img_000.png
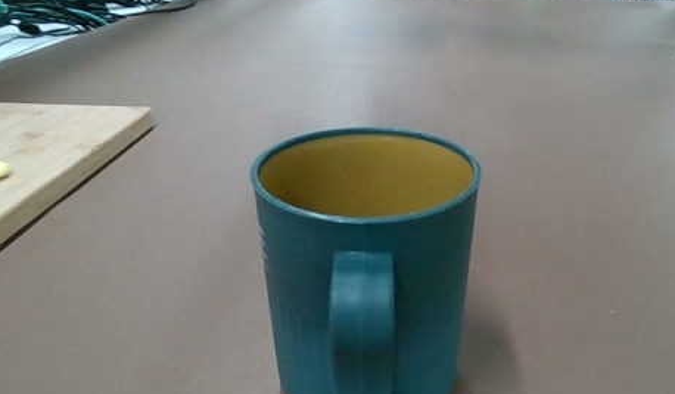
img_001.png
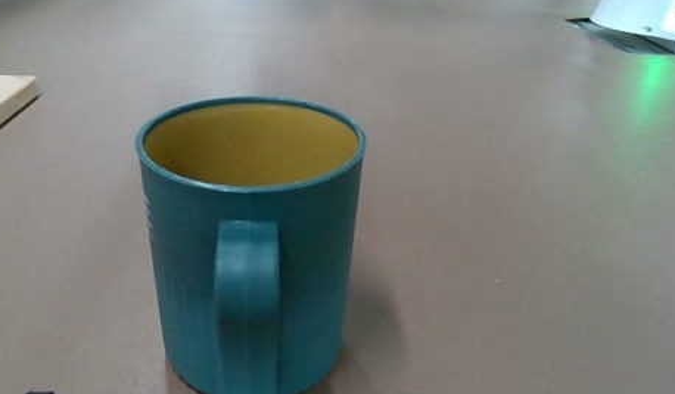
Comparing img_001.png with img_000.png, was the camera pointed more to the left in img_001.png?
no
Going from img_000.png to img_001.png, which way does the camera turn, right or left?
right
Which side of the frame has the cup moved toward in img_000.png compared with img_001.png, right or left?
right
